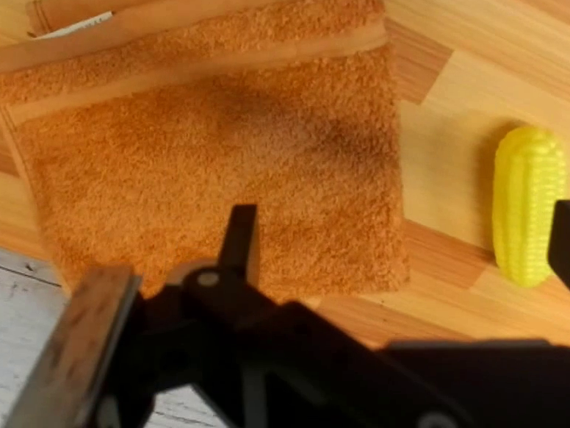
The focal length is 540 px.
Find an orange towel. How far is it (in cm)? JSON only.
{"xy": [201, 157], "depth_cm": 25.0}
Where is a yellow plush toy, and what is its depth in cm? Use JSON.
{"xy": [527, 204], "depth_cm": 26.4}
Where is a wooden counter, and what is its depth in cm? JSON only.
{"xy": [532, 71], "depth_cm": 25.6}
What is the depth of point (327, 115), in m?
0.237
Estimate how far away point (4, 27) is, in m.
0.243
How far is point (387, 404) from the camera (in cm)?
7.3
